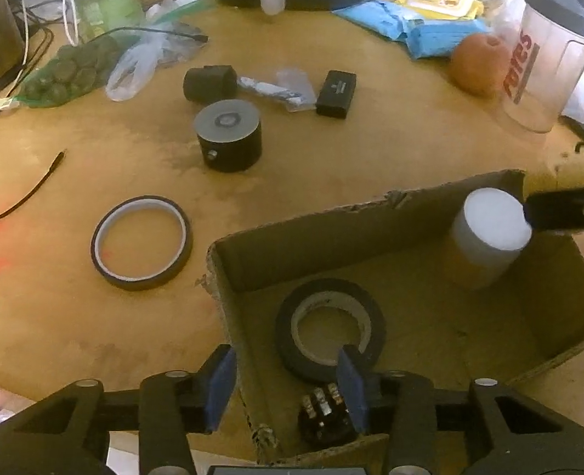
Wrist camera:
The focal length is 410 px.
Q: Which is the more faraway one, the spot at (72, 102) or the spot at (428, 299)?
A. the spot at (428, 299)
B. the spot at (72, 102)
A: B
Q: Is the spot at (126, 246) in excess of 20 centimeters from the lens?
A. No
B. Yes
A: B
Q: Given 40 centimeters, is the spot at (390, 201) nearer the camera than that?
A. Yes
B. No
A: A
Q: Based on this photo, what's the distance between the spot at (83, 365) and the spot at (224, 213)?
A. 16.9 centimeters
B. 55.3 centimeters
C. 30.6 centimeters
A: A
